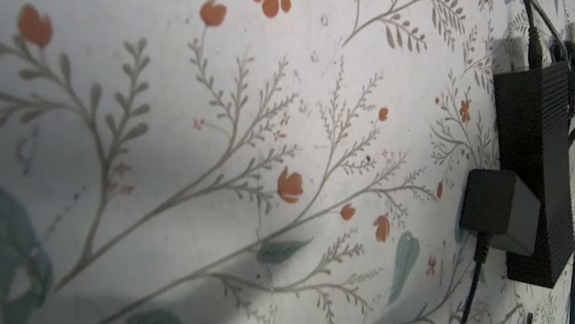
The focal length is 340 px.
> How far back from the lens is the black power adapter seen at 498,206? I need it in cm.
Roughly 18.7 cm.
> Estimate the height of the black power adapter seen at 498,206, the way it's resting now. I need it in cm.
Roughly 2.5 cm.
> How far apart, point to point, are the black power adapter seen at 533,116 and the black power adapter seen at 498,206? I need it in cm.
Roughly 7.0 cm.
